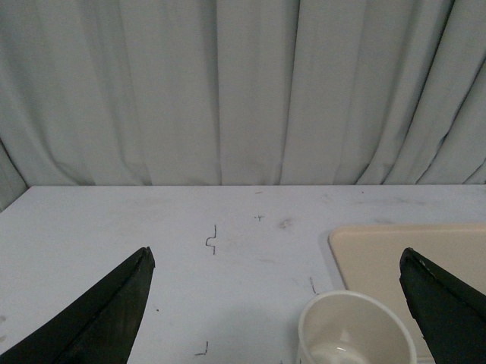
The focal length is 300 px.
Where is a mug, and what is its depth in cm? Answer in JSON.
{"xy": [356, 330], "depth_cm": 31.4}
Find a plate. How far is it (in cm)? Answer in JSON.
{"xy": [380, 254], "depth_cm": 45.8}
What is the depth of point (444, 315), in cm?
8.1
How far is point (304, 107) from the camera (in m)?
0.509
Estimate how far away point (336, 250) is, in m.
0.462
